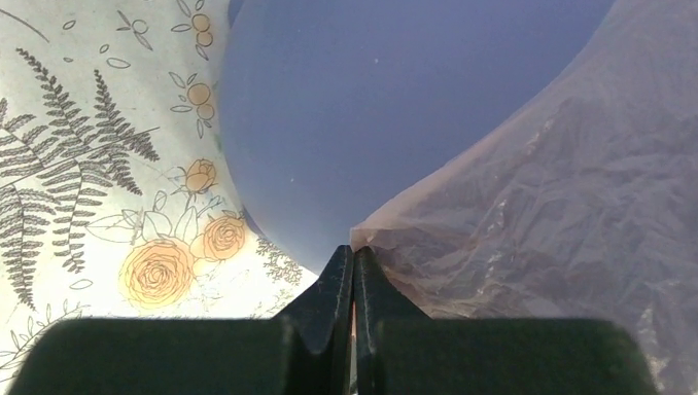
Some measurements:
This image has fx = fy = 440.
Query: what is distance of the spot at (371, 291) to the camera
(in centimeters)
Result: Approx. 10.0 cm.
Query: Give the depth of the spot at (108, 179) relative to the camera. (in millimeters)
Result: Approx. 213 mm.
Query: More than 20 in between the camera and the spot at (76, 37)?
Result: Nope.
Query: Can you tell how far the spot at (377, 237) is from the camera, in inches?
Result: Approx. 5.5 in.
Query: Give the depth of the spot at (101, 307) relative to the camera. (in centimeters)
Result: Approx. 21.9 cm.
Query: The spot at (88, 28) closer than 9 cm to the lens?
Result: Nope.
